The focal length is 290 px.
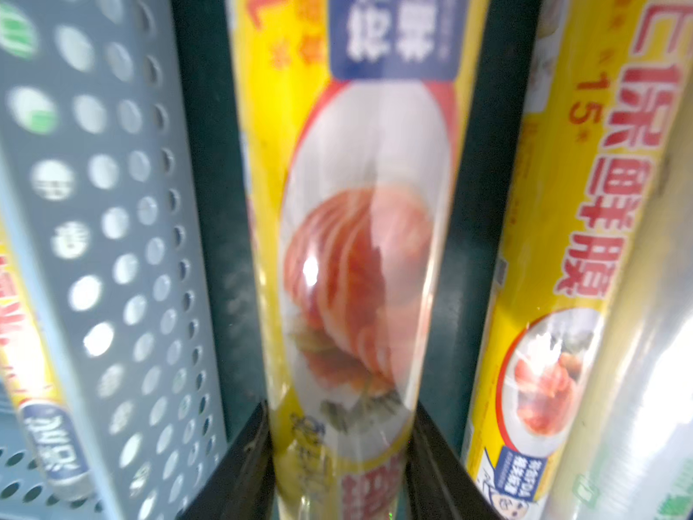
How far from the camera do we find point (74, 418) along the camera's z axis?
0.235 feet

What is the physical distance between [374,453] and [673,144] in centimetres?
11.8

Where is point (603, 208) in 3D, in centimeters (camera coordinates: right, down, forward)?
(7.8, -1.5, 9.4)

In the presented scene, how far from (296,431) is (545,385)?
0.330 feet

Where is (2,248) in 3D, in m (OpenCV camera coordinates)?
(-0.136, -0.004, 0.106)

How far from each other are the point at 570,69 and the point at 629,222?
0.154 ft

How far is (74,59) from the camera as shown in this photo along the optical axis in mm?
64

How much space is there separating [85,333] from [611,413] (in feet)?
0.621

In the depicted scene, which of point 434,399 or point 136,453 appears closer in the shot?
point 136,453

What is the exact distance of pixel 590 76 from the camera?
0.287 feet

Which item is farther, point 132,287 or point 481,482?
point 481,482

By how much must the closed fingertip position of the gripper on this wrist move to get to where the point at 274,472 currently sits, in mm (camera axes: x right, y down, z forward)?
(-21, 10, -8)

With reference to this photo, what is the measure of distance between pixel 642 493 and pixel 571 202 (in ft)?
0.395

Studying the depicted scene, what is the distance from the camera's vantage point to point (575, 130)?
9.2 centimetres

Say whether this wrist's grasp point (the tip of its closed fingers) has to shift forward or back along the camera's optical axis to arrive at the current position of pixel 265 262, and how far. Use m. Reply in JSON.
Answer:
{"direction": "back", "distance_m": 0.032}

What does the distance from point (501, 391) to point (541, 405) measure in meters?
0.014

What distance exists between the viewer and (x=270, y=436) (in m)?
0.081

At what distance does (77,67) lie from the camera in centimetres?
6.5

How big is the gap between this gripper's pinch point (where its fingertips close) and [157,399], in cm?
7.0

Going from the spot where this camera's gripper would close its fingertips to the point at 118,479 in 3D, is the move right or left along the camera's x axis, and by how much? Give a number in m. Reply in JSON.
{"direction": "left", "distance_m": 0.069}

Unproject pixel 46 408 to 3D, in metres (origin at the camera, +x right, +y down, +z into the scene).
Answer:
(-0.146, 0.067, 0.133)

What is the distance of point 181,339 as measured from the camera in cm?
12.2

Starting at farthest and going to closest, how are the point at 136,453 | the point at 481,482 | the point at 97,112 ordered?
the point at 481,482, the point at 136,453, the point at 97,112

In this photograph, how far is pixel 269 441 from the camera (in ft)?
0.267

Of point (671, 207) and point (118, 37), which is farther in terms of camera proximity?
point (671, 207)

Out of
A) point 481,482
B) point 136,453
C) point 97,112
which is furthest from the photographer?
point 481,482

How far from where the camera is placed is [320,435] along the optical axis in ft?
0.230
